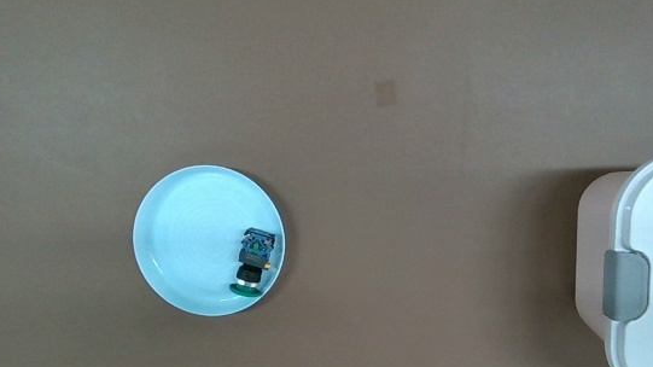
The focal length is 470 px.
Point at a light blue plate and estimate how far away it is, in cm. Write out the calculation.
Position in the image: (193, 219)
Opposite edges: (133, 240), (284, 240)
Apparent span = 284 - 133 = 151 px
Physical span ≈ 18.2 cm
Depth = focal length × physical span / apparent span = 470 × 18.2 / 151 = 56.6 cm
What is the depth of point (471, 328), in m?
0.59
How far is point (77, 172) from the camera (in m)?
0.57
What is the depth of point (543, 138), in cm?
55.2
